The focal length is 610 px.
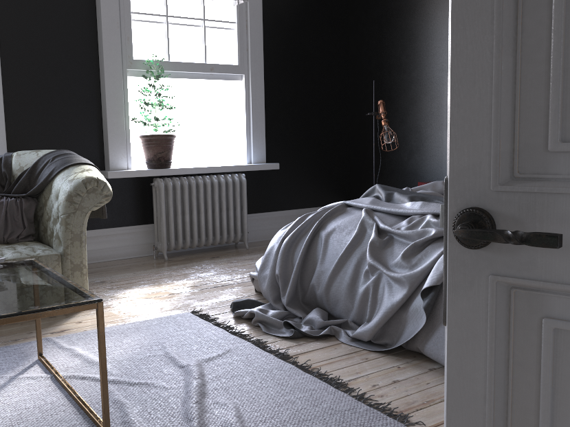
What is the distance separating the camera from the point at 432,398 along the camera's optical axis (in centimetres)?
275

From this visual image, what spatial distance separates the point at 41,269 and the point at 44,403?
0.63 meters

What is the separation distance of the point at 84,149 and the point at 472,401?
5.32 metres

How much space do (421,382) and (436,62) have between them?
14.8 feet

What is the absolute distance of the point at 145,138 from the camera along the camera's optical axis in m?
5.99

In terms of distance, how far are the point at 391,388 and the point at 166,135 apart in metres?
3.89

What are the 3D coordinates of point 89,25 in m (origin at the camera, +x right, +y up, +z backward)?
(-1.89, 1.81, -5.81)

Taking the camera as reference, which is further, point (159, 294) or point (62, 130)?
point (62, 130)

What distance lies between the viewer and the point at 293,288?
12.9 ft

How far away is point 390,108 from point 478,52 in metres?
6.25

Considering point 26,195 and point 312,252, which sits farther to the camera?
point 26,195

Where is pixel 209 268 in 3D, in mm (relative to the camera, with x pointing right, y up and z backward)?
(-705, -509, -5648)

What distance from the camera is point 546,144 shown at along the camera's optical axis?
1077mm

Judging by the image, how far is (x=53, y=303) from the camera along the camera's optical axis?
2283 mm

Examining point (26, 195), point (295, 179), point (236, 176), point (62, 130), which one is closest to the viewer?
point (26, 195)

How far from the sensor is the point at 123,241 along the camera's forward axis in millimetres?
6167

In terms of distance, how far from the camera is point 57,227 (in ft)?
14.2

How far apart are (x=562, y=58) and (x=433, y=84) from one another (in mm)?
5870

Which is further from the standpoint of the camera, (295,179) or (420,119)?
(295,179)

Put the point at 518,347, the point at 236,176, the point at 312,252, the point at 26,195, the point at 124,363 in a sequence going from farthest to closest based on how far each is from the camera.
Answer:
the point at 236,176 > the point at 26,195 > the point at 312,252 > the point at 124,363 > the point at 518,347

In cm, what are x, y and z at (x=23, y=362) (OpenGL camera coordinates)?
(-141, -80, -324)

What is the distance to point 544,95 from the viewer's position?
1071 mm

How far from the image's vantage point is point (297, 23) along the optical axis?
23.7 ft
